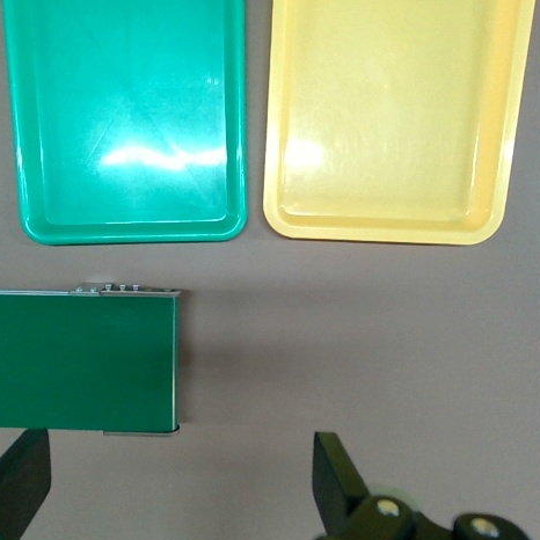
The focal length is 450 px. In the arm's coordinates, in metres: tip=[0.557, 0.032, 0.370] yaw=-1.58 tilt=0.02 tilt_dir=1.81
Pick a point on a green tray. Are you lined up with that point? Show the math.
Green tray: at (128, 87)
Spot straight below the gripper: (209, 292)
Gap right in the picture: about -0.087 m
Gap up in the picture: about 0.233 m
Picture right, in the arm's axes = (cos(yaw), sin(yaw)) = (cos(-1.58), sin(-1.58)) = (-0.009, -1.000)
Picture up, in the arm's axes = (-sin(yaw), cos(yaw)) = (1.000, -0.009)
Move = gap right * picture right + gap up * picture up = -0.087 * (-0.009, -1.000) + 0.233 * (1.000, -0.009) = (0.234, 0.085) m
New position = tip + move = (0.557, 0.032) + (0.234, 0.085) = (0.791, 0.117) m
Length of the move = sqrt(0.234^2 + 0.085^2) = 0.249 m
Lined up (within 0.02 m)? 0.249 >= 0.02, so no
